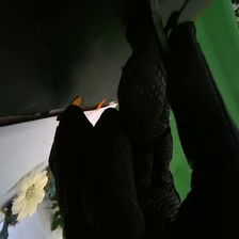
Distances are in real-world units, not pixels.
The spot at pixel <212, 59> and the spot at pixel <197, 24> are 0.237 m apart.
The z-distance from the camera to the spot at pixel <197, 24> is 1.183 m.
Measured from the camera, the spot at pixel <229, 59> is 1.111 m away.
